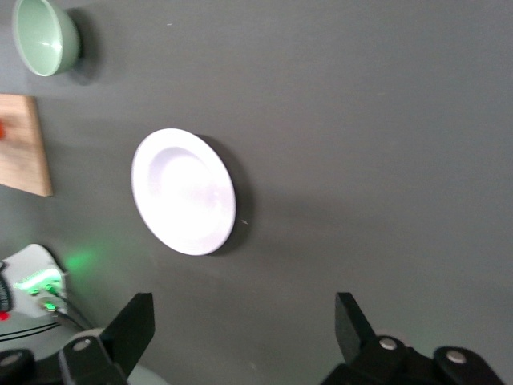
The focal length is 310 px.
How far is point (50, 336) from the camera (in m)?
0.892
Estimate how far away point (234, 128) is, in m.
0.479
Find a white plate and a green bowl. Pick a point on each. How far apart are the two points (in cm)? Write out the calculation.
White plate: pixel (182, 188), depth ~ 54.9 cm
Green bowl: pixel (46, 39), depth ~ 58.9 cm
Gap in the image plane ~ 39.3 cm
Depth gap = 58.9 - 54.9 = 4.0 cm
Distance = sqrt(gap in the image plane**2 + depth gap**2) = sqrt(39.3**2 + 4.0**2) = 39.5 cm
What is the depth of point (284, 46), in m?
0.409
